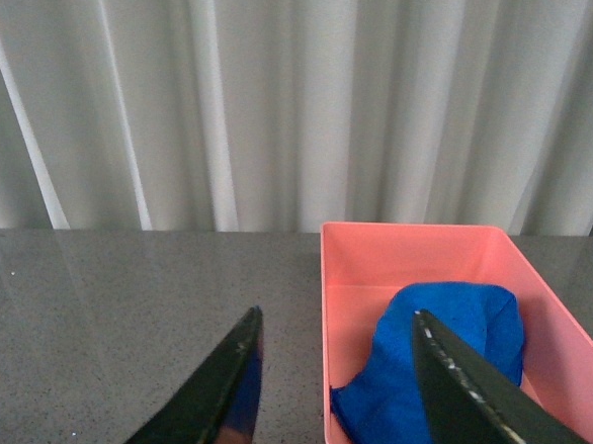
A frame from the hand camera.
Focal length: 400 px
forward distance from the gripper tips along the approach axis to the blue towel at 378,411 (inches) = 6.6
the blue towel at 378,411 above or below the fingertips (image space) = below
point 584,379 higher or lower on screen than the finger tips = lower
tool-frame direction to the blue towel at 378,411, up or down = down
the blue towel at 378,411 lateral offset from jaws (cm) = 6.9 to the right
